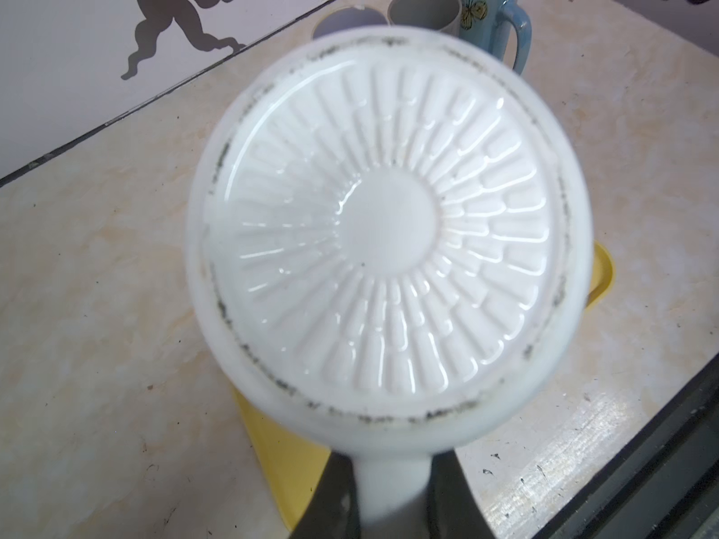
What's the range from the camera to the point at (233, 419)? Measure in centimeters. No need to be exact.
32cm.
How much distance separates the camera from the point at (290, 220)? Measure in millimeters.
Around 84mm.
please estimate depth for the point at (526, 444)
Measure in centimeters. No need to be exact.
Estimated at 26cm.
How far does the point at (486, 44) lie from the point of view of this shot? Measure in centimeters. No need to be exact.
Estimated at 34cm.
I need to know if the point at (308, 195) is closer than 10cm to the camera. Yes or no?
Yes.
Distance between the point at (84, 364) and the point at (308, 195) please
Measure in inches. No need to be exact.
Close to 17in.
